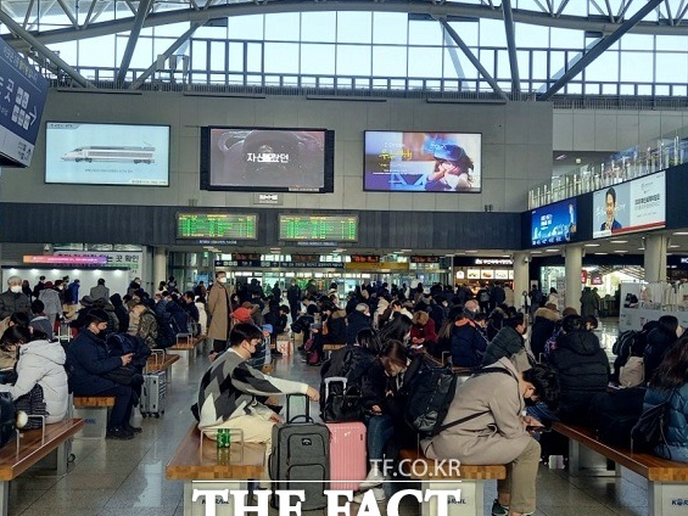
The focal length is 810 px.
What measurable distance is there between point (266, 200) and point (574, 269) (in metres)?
10.6

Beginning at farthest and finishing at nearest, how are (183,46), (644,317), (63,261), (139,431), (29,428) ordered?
(183,46) → (63,261) → (644,317) → (139,431) → (29,428)

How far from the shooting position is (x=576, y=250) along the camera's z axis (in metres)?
25.5

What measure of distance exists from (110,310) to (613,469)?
926 centimetres

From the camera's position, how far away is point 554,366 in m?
7.72

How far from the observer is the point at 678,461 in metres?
5.92

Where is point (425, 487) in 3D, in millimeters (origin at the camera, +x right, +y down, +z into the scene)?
(588, 1656, 5883)

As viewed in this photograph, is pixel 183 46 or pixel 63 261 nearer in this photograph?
pixel 63 261

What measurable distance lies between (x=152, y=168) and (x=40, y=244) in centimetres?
474

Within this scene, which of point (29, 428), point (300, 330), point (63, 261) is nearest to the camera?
point (29, 428)

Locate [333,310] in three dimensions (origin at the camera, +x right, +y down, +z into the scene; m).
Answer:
(-0.22, 1.08, 16.54)

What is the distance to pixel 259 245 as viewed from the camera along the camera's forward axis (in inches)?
1119

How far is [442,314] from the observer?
16.4m

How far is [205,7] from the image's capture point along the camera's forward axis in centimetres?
3156

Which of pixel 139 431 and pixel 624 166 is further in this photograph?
pixel 624 166

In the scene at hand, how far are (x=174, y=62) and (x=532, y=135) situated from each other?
15.5m

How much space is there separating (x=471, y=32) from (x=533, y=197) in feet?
40.8

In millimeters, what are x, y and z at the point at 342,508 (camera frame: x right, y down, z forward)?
(-10, 1917, 6233)

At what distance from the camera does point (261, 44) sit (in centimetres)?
3625

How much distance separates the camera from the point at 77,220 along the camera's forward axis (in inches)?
1113

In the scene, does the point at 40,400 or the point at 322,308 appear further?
the point at 322,308

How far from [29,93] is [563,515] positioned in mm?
10901

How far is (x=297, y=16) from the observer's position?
36636mm
